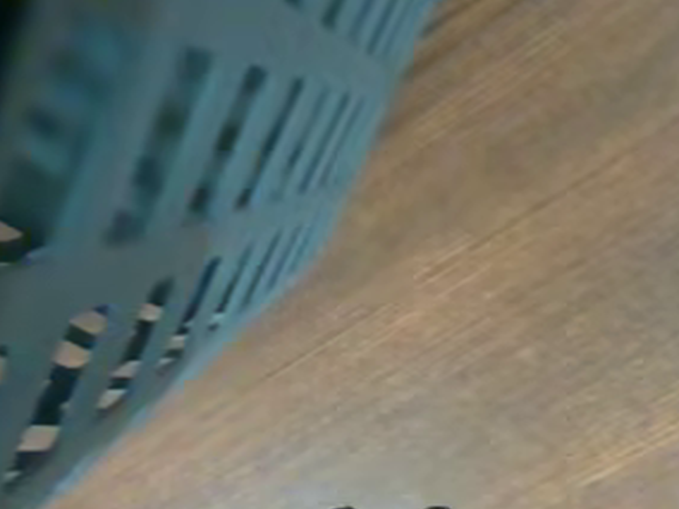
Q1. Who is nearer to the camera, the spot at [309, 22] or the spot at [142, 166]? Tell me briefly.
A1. The closer one is the spot at [142, 166].

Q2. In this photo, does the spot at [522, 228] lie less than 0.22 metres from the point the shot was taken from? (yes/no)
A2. no

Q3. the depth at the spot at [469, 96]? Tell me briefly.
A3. Depth: 0.294 metres.

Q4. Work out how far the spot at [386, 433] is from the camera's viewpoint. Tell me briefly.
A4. It's about 0.317 metres away.

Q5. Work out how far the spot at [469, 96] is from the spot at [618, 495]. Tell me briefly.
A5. Just about 0.166 metres.

